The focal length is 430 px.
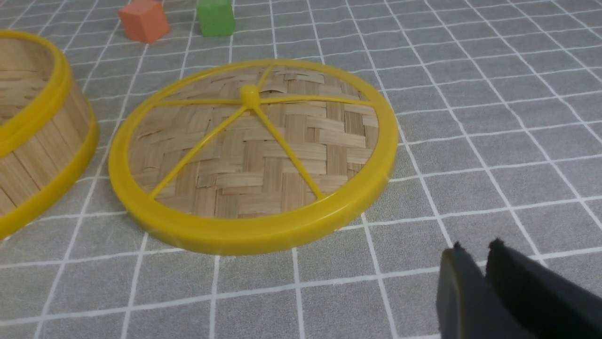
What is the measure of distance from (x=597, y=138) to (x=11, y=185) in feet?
1.394

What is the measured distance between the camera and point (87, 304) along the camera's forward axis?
10.01 inches

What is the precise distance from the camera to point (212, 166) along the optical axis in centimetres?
29.4

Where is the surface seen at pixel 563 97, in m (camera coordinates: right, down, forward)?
(0.226, -0.065, 0.369)

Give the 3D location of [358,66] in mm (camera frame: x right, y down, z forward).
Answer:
(58, -108, 431)

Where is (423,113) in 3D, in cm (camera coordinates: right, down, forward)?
(10.5, -5.1, 36.7)

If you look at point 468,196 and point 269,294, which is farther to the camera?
point 468,196

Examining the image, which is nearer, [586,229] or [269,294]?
[269,294]

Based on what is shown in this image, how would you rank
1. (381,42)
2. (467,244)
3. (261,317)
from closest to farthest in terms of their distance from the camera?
(261,317)
(467,244)
(381,42)

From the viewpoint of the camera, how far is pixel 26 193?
0.975ft

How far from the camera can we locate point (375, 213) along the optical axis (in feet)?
0.951

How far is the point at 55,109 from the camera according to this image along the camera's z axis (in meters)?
0.308

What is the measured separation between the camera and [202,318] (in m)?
0.242

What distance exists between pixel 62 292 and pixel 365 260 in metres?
0.186

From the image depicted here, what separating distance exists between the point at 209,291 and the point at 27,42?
0.969ft

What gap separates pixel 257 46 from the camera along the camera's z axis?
18.77 inches

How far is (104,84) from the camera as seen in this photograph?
1.441ft

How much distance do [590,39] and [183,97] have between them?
0.410 metres

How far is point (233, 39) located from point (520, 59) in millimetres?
304

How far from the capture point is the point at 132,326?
24.2 centimetres

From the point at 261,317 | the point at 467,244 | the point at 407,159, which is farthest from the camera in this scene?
the point at 407,159

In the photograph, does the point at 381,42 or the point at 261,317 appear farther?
the point at 381,42

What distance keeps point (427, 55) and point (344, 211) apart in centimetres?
24.1
